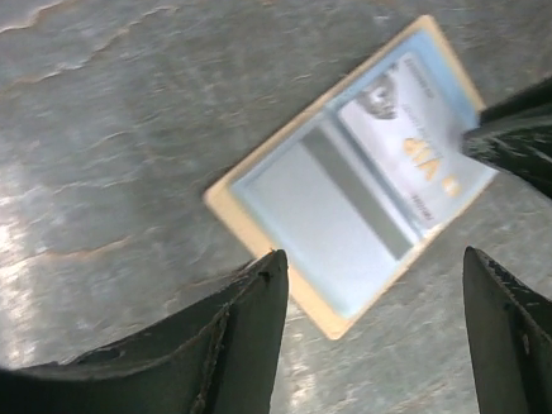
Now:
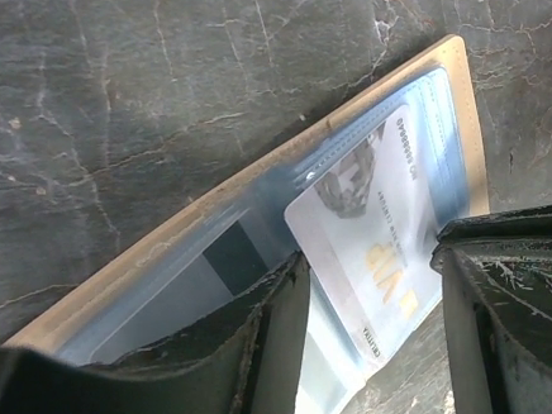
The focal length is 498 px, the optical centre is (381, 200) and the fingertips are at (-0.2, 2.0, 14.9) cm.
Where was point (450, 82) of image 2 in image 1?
[433, 42]
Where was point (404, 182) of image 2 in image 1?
[423, 99]
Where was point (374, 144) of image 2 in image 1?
[392, 75]
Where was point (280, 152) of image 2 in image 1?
[333, 90]
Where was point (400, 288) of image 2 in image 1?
[440, 172]
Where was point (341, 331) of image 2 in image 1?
[393, 197]
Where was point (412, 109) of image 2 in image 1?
[414, 54]
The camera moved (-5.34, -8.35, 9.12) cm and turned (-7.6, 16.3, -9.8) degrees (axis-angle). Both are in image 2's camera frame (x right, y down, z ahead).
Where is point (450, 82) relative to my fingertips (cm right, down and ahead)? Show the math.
Match in image 1: (433, 42)
Lens distortion: small
Without the rotation = (433, 42) rotated by (7.6, -16.3, 9.8) degrees = (323, -36)
Parallax in x = 323 − 450 = -127 px
Pixels from centre = 323 − 381 = -58 px
Depth = (focal length × move right − pixels from centre × move ahead) ÷ parallax = (498 × (-5.34) − (-58) × 9.12) ÷ (-127) = (-2659.32 − (-528.96)) ÷ (-127) = -2130.36 ÷ (-127) = 16.8 cm
Right of the camera = (x − centre x) × depth ÷ focal length = (450 − 381) × 16.8 ÷ 498 = 2.3 cm
Down from the camera = (y − centre y) × depth ÷ focal length = (82 − 200) × 16.8 ÷ 498 = -4.0 cm
From the fingertips = (right, down, depth) − fingertips = (2.3, -4.0, 16.8) − (-0.2, 2.0, 14.9) = (2.5, -6.0, 1.9) cm
Would the fingertips close on that exact spot? no
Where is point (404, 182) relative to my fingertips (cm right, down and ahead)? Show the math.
Match in image 1: (423, 99)
Lens distortion: small
Without the rotation = (423, 99) rotated by (7.6, -16.3, 9.8) degrees = (303, 23)
Parallax in y = 23 − 182 = -159 px
Pixels from centre = 23 − 200 = -177 px
Depth = (focal length × move down − pixels from centre × move ahead) ÷ parallax = (498 × (-8.35) − (-177) × 9.12) ÷ (-159) = (-4158.3 − (-1614.24)) ÷ (-159) = -2544.06 ÷ (-159) = 16.0 cm
Right of the camera = (x − centre x) × depth ÷ focal length = (404 − 381) × 16.0 ÷ 498 = 0.7 cm
Down from the camera = (y − centre y) × depth ÷ focal length = (182 − 200) × 16.0 ÷ 498 = -0.6 cm
From the fingertips = (right, down, depth) − fingertips = (0.7, -0.6, 16.0) − (-0.2, 2.0, 14.9) = (0.9, -2.6, 1.1) cm
Would the fingertips close on that exact spot? no
